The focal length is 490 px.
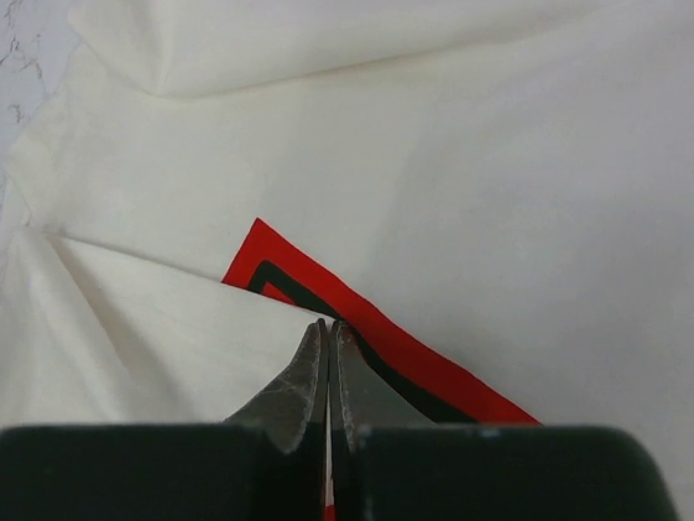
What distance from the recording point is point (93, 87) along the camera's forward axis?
0.245 metres

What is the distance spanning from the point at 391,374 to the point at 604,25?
11.2 centimetres

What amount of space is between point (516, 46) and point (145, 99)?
0.165 m

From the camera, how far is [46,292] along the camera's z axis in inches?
8.82

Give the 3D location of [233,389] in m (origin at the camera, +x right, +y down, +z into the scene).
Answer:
(-0.041, 0.046, 0.172)

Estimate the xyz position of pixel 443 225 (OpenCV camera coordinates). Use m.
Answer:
(0.028, -0.010, 0.143)

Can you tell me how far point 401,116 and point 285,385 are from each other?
95 mm

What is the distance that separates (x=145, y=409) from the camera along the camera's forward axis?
189 millimetres

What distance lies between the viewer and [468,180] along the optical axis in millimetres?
141

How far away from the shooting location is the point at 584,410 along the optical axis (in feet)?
0.389

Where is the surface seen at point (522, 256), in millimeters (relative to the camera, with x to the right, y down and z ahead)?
(47, -1, 131)

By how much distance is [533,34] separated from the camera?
138 millimetres

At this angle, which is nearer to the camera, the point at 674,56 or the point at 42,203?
the point at 674,56

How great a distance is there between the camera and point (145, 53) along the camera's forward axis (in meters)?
0.204

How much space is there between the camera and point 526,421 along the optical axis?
0.408 ft

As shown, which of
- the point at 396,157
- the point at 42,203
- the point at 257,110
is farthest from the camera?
the point at 42,203

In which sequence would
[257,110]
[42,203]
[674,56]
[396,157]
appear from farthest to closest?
[42,203] → [257,110] → [396,157] → [674,56]

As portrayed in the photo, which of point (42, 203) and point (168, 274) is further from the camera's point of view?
point (42, 203)

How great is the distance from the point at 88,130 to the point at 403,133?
0.175m

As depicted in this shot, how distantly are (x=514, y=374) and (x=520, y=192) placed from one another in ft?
0.161

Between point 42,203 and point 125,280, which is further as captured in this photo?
point 42,203

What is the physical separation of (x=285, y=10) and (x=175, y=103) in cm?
6.9

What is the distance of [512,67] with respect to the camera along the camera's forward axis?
0.140 meters
